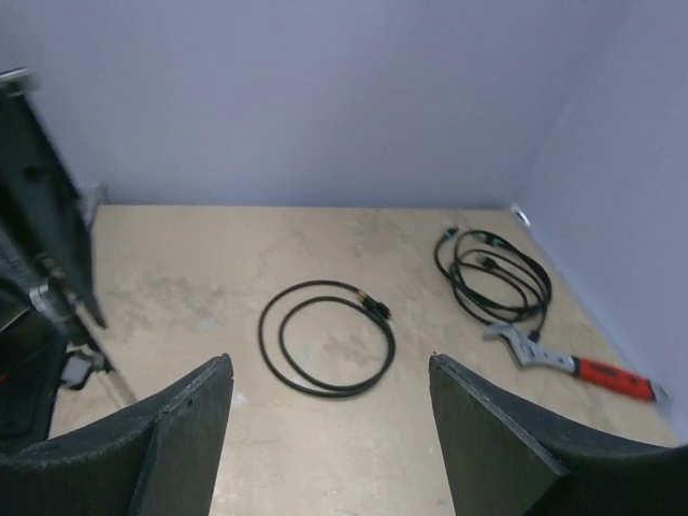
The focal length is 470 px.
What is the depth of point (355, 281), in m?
0.67
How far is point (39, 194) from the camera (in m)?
0.22
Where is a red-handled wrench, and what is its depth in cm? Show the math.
Location: (599, 373)
Endpoints: (484, 333), (653, 400)
Apparent span = sqrt((653 - 484)^2 + (400 - 333)^2) = 182 px
Physical span ≈ 23.1 cm
Depth = focal length * physical span / apparent span = 470 * 23.1 / 182 = 59.7 cm
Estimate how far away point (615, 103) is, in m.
0.69
